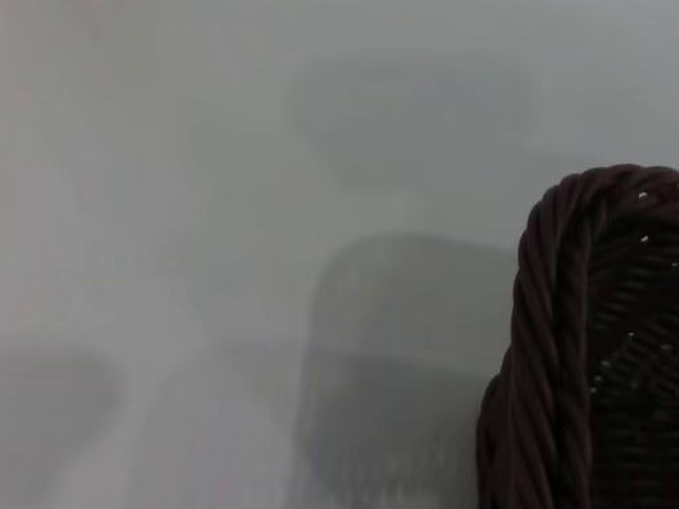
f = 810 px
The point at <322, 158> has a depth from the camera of 0.31m.
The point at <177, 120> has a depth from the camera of 0.31m.
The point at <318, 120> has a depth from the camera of 0.32m.
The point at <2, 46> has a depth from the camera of 0.30m.
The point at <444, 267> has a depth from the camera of 0.30m.
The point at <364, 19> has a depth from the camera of 0.34m.
